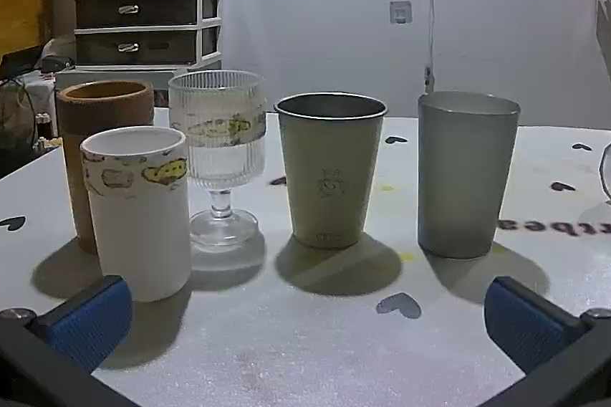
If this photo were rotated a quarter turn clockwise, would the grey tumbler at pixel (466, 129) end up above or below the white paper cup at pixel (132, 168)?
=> below
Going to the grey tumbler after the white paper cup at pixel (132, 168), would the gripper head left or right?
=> right
